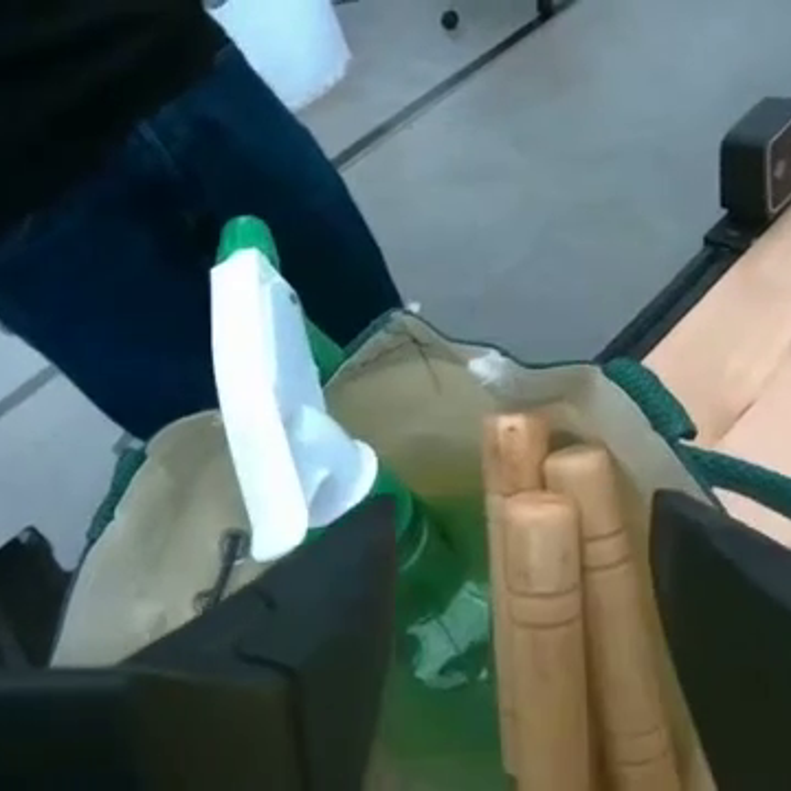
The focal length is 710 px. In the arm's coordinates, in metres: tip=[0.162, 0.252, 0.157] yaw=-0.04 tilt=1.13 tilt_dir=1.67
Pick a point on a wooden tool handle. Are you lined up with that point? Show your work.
Wooden tool handle: pixel (517, 431)
Spot straight below the gripper: (572, 634)
Gap right in the image ≈ -0.007 m
Gap up in the image ≈ 0.046 m
Image right, in the arm's axes = (cos(yaw), sin(yaw)) = (cos(-0.04), sin(-0.04)) = (0.999, -0.040)
Image up, in the arm's axes = (-sin(yaw), cos(yaw)) = (0.040, 0.999)
Move = gap right × image right + gap up × image up = -0.007 × (0.999, -0.040) + 0.046 × (0.040, 0.999) = (-0.005, 0.046) m
Goal = tip + move = (0.162, 0.252) + (-0.005, 0.046) = (0.157, 0.298) m
Distance to move = √((-0.005)² + 0.046²) = 0.046 m
Lined up (within 0.02 m)? 0.046 ≥ 0.02, so no
